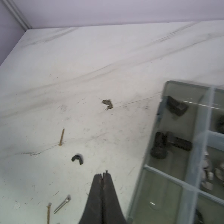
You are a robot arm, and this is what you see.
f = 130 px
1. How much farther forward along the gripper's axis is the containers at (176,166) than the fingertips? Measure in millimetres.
approx. 84 millimetres
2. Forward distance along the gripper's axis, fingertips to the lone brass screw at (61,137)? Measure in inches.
approx. 7 inches
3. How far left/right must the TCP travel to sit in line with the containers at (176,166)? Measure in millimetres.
right 127 millimetres
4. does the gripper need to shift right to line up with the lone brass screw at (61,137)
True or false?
false
